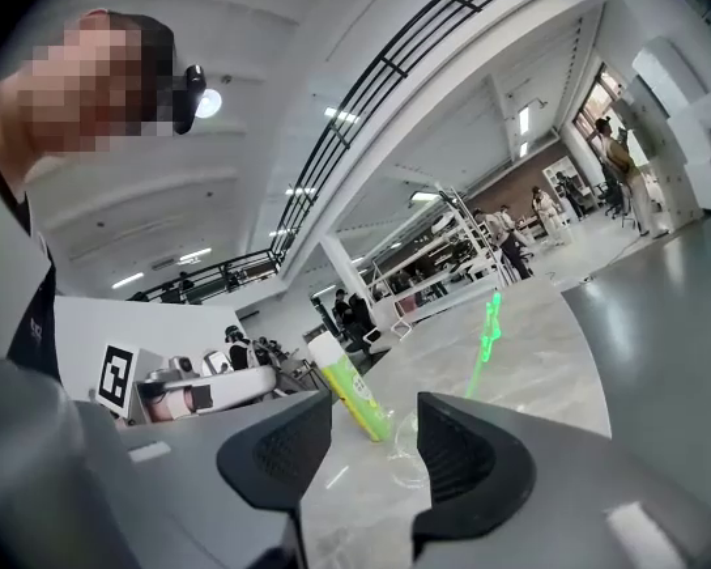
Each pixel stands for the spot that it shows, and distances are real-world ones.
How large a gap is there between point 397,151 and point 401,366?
2528 mm

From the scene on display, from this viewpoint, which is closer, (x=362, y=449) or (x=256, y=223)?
(x=362, y=449)

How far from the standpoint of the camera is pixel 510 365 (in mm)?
298

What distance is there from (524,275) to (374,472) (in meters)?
3.754

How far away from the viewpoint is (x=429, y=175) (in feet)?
12.442

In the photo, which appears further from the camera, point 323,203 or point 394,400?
point 323,203

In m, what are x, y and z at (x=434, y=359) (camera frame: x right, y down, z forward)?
(0.232, 0.220, 0.530)

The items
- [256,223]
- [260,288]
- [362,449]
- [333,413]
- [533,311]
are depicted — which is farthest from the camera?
[256,223]

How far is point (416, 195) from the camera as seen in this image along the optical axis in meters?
3.642

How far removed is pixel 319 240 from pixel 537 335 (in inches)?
143.74

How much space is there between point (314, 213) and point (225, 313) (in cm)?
227.2

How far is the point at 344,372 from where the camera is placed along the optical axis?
13.07 inches

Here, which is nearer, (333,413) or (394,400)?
(394,400)

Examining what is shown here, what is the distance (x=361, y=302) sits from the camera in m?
3.247

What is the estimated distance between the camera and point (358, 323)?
10.274 feet

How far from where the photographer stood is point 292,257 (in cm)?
446.8

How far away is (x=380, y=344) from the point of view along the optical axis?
2.423 m

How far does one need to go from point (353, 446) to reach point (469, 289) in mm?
2603

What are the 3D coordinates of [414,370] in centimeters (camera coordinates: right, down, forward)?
(17.3, 25.5, 53.3)

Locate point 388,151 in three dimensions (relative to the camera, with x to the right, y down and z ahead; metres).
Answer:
(0.374, -1.627, 2.146)

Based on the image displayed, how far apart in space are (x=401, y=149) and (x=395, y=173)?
78.2 cm

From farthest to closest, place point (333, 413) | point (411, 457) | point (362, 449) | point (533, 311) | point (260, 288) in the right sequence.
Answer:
1. point (260, 288)
2. point (333, 413)
3. point (533, 311)
4. point (362, 449)
5. point (411, 457)

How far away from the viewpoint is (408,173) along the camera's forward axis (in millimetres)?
3218
